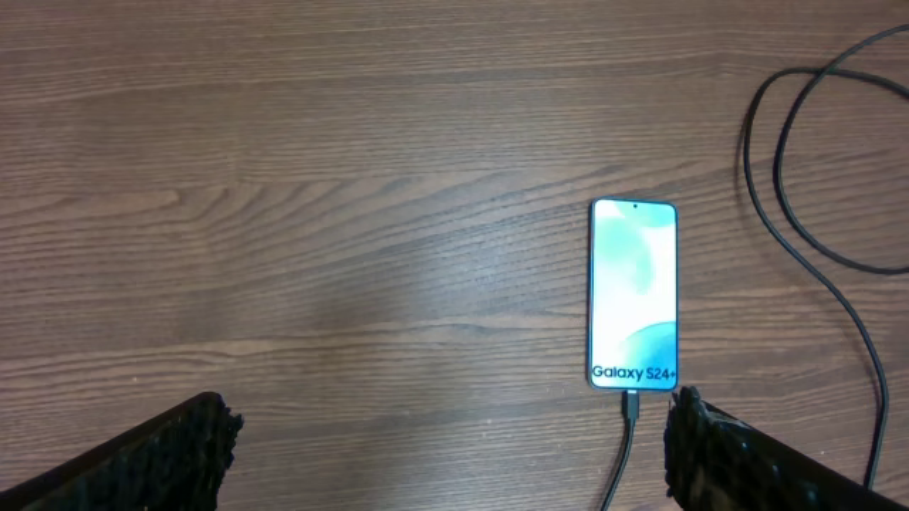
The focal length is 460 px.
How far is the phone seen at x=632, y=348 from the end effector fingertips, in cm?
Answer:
32.0
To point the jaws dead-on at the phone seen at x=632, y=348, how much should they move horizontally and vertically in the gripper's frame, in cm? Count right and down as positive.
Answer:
(14.5, 16.2)
